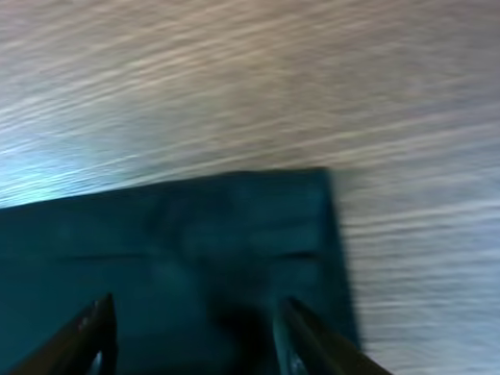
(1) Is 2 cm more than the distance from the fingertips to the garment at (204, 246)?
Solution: No
